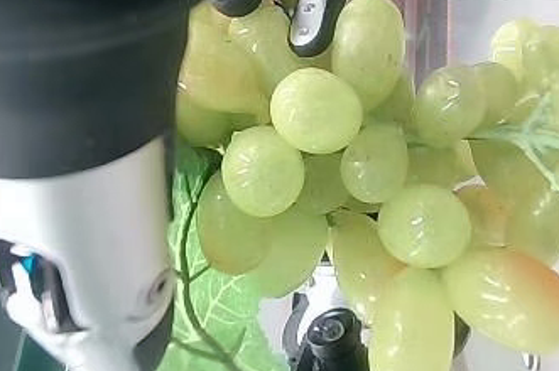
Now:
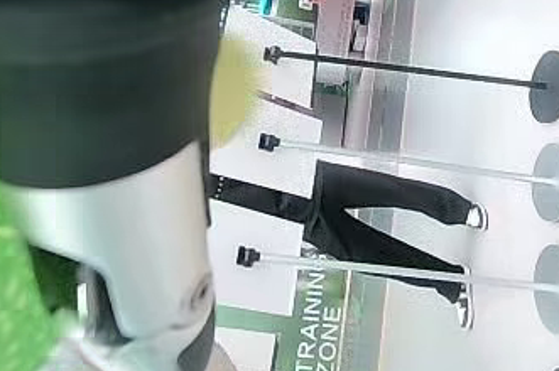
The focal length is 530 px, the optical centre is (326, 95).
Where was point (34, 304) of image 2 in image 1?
moved
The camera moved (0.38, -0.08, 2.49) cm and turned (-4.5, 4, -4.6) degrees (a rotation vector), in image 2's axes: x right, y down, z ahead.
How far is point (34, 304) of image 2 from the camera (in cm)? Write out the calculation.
Match in image 1: it moved, so can't triangulate
Depth ≈ 9.4 cm
